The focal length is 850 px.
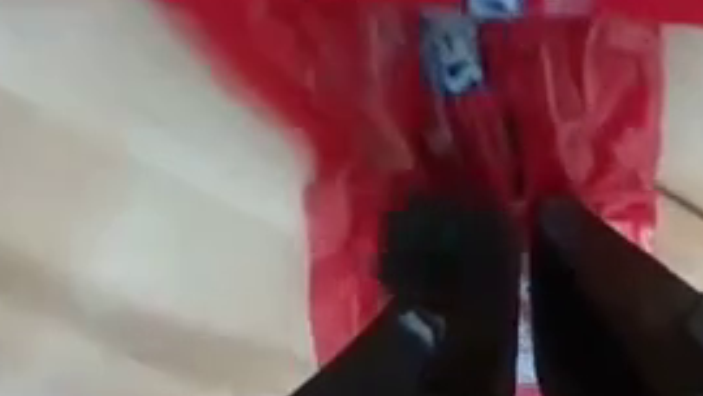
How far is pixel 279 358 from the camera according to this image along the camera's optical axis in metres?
0.16

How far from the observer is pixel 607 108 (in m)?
0.10

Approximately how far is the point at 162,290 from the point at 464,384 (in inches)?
3.87

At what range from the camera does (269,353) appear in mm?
158

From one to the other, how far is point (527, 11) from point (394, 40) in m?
0.02

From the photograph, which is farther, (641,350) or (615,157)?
(615,157)

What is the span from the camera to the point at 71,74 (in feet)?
0.41

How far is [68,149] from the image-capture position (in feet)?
0.44

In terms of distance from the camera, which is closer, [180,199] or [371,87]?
[371,87]

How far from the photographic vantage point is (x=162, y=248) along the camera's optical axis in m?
0.14

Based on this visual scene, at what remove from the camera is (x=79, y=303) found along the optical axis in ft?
0.53

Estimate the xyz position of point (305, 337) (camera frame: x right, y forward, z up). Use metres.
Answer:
(-0.007, 0.152, -0.024)

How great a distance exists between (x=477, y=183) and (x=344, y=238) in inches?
0.79

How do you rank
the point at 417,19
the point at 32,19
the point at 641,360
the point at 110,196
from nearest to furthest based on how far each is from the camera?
the point at 641,360
the point at 417,19
the point at 32,19
the point at 110,196

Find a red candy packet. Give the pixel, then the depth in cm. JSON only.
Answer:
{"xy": [488, 123], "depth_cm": 9.9}

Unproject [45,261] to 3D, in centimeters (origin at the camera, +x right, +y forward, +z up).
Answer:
(-5.1, 15.4, -1.0)

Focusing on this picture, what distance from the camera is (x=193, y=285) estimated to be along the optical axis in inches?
5.89

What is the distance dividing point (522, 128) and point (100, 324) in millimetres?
96
